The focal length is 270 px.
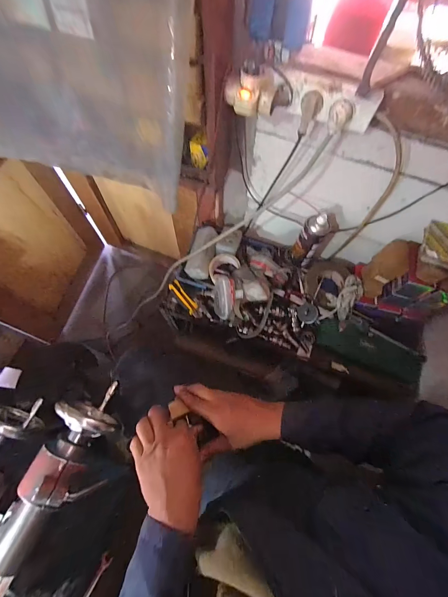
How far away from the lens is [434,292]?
64.2 cm

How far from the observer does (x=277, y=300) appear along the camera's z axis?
29.82 inches

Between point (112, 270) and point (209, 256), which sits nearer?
point (209, 256)

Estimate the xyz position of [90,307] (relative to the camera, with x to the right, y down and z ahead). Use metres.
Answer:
(-0.677, 0.046, 1.356)

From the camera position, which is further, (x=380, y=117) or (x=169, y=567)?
(x=380, y=117)

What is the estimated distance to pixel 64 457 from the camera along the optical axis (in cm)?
40.8

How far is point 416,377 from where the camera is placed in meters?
0.705

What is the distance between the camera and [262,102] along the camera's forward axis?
0.461 metres

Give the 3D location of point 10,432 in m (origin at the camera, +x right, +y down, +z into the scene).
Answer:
(-0.421, 0.264, 0.525)

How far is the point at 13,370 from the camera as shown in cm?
87.1

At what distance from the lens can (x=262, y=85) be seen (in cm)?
44.7

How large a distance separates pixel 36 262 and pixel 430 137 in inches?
49.47

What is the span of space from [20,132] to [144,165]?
337 millimetres

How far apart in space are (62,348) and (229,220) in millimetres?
794

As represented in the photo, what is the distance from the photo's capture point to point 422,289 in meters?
0.662

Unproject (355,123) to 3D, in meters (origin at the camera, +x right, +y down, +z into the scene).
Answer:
(0.231, -0.307, 0.467)

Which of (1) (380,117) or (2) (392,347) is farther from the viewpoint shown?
(2) (392,347)

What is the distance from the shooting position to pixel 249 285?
66.9 cm

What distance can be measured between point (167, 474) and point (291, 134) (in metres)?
0.664

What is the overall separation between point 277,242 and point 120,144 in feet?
1.783

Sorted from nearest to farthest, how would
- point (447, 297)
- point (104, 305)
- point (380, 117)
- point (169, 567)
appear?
point (169, 567) < point (380, 117) < point (447, 297) < point (104, 305)

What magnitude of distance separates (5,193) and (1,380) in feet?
1.944

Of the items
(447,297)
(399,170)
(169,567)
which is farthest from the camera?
(447,297)
